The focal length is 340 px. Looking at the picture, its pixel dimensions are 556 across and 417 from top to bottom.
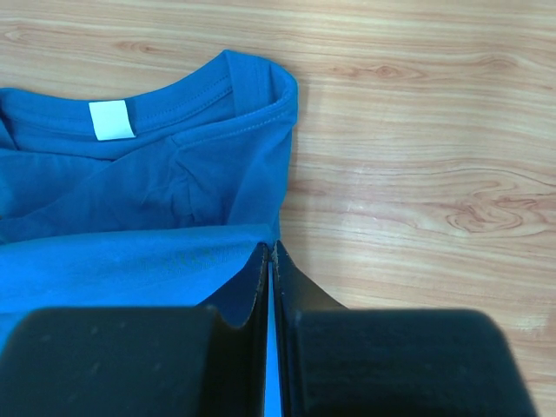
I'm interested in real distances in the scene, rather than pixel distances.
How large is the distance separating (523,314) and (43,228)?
330 mm

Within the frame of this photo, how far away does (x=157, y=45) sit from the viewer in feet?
0.67

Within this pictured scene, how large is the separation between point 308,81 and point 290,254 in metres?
0.11

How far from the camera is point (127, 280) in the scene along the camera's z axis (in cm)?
21.0

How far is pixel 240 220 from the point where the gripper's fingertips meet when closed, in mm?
61

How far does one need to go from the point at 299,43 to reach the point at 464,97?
10.2 centimetres

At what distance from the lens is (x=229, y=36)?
0.20 meters

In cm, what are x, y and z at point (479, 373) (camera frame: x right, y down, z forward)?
(1.8, 1.5, 2.9)

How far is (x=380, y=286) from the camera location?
8.94 inches

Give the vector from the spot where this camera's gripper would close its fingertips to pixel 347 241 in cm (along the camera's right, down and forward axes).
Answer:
(4.9, 0.2, 7.3)

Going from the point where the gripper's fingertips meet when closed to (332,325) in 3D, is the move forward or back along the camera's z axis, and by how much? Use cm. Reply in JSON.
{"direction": "back", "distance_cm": 11.7}

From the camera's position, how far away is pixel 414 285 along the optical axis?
8.85 inches

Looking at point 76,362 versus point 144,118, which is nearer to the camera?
point 76,362

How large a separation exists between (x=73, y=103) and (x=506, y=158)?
27.1cm

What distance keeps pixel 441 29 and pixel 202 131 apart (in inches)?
5.92

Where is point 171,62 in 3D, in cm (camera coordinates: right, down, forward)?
(-6.3, -8.9, 20.6)

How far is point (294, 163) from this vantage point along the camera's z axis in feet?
0.70

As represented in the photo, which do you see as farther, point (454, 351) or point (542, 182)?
point (542, 182)

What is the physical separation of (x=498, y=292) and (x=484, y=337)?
0.766ft

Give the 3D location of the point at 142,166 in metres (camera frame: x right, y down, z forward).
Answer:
(-0.084, -0.026, 0.215)

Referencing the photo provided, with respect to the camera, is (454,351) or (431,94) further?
(431,94)

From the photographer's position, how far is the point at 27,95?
0.21 meters

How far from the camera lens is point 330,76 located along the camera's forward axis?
200 millimetres

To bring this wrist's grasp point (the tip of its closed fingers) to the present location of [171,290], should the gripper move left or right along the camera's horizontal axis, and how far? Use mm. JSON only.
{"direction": "left", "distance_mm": 65}

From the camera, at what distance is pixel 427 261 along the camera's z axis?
221 mm
